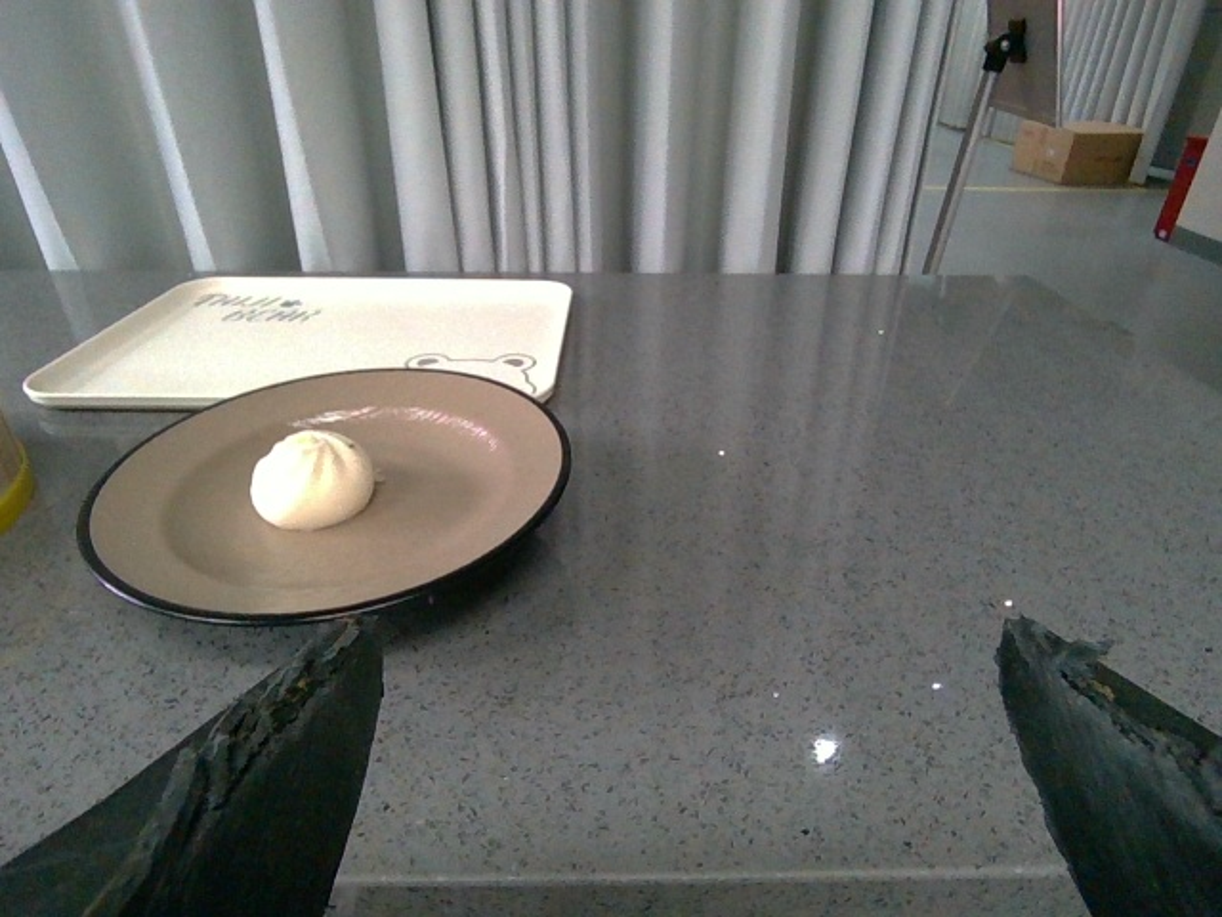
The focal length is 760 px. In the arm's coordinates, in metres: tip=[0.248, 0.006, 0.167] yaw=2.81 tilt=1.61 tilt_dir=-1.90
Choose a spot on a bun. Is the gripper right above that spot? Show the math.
Bun: pixel (316, 480)
Spot straight below the gripper: below the image
Error right in the image ≈ -0.152 m
Error up in the image ≈ 0.235 m
Image right, in the arm's axes = (cos(yaw), sin(yaw)) = (cos(2.81), sin(2.81)) = (-0.946, 0.326)
Image up, in the arm's axes = (-sin(yaw), cos(yaw)) = (-0.326, -0.946)
Move = error right · image right + error up · image up = -0.152 · (-0.946, 0.326) + 0.235 · (-0.326, -0.946) = (0.067, -0.272) m
New position = tip + move = (0.248, 0.006) + (0.067, -0.272) = (0.315, -0.266) m
Distance to move = √(0.067² + (-0.272)²) = 0.280 m
Lined up (within 0.02 m)? 0.280 ≥ 0.02, so no
